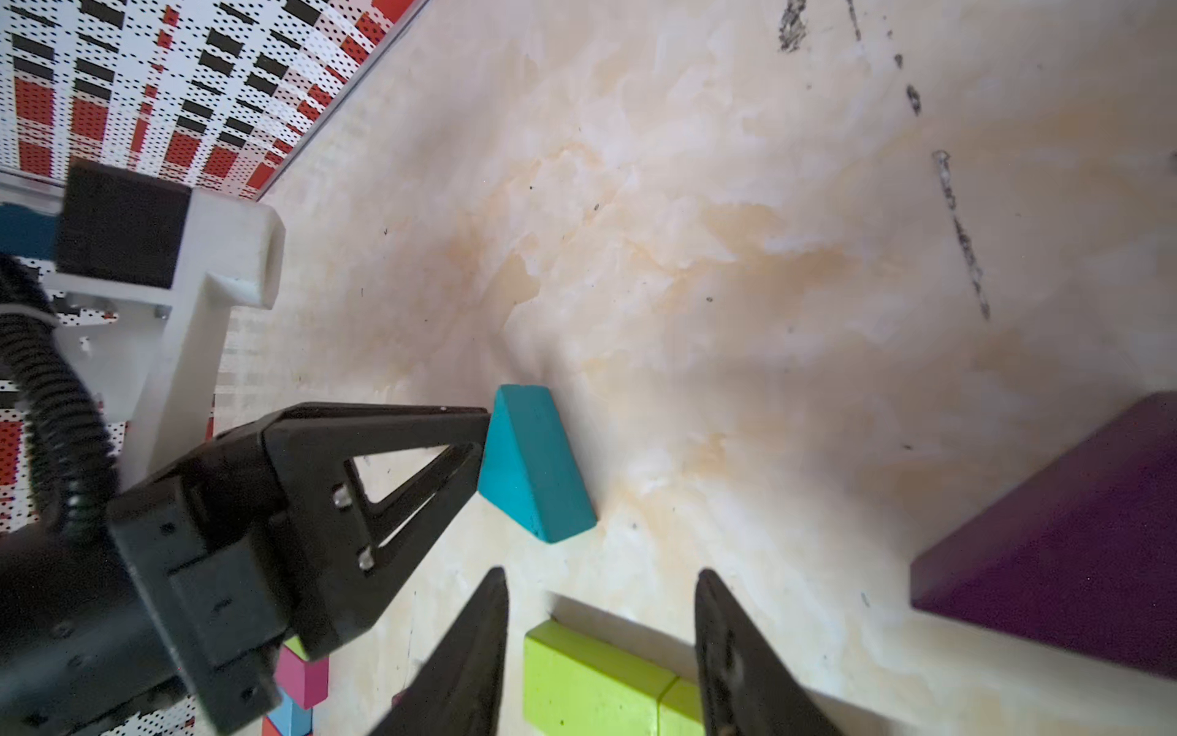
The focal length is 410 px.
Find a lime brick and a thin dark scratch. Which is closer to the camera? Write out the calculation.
Lime brick: pixel (594, 691), depth: about 14.0 cm
Thin dark scratch: pixel (941, 157), depth: about 10.6 cm
Comparison: 10.6 < 14.0
Answer: thin dark scratch
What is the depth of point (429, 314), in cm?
24.8
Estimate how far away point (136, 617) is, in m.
0.110
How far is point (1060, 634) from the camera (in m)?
0.069
